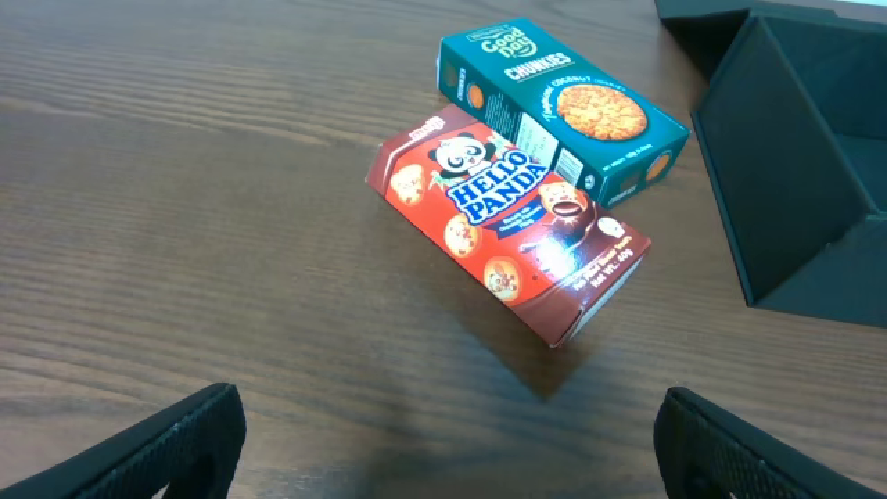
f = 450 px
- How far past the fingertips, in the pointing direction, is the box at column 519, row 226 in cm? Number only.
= 12.9
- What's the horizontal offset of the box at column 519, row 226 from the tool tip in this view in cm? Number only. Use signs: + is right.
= 3.5
